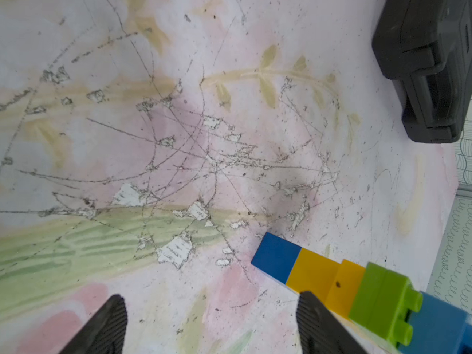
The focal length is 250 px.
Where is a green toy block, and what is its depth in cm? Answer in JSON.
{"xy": [385, 298], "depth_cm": 12.6}
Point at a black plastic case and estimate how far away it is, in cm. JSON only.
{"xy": [429, 32], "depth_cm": 26.7}
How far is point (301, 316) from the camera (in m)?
0.092
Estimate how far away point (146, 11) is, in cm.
14.6
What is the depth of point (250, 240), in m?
0.222
